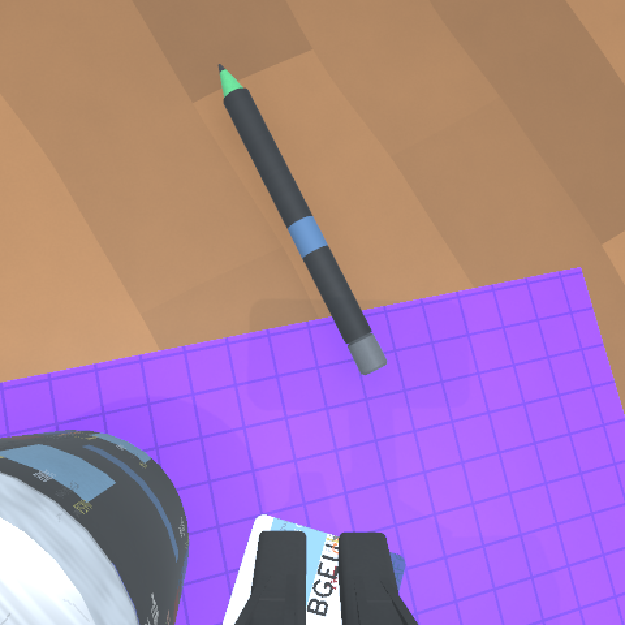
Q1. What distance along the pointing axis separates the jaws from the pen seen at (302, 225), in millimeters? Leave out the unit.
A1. 84

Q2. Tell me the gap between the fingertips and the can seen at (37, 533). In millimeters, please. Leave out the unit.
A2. 69

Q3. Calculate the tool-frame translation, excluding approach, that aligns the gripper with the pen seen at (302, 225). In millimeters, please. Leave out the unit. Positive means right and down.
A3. (-5, -69)

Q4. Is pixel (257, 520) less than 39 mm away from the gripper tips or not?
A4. no

